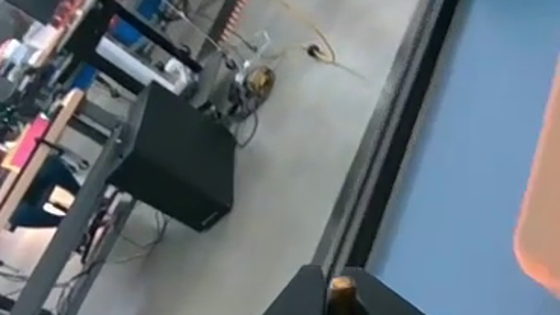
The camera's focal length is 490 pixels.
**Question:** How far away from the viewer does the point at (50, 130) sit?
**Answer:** 240.1 centimetres

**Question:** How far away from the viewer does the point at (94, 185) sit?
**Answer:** 239.0 centimetres

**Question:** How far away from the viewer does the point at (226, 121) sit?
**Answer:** 295.7 centimetres

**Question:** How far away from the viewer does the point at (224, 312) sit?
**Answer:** 195.2 centimetres

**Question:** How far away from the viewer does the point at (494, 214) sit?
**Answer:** 27.1 centimetres

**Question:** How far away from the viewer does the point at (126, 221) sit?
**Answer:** 286.1 centimetres

